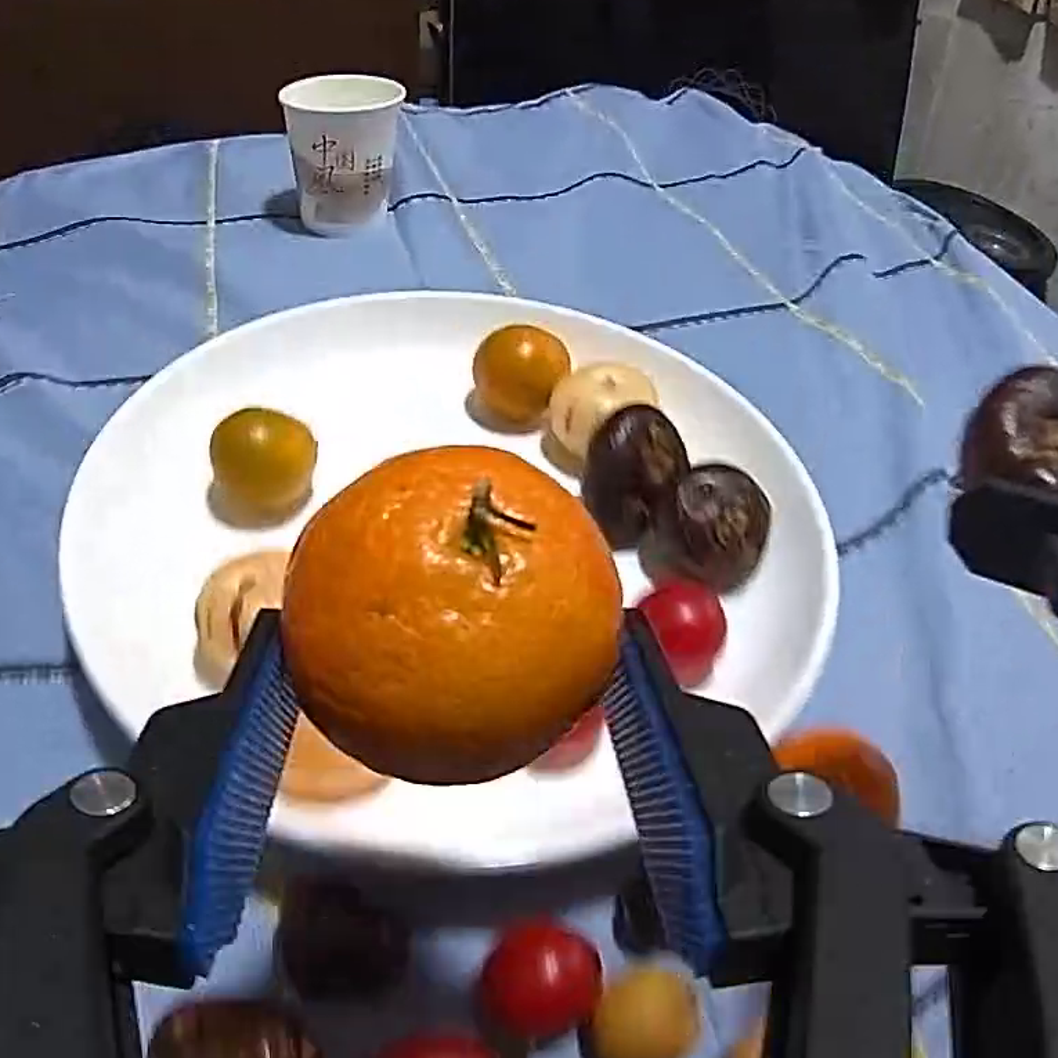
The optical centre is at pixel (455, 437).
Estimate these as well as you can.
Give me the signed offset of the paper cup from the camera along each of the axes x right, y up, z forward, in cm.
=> (-5.9, 16.7, 44.6)
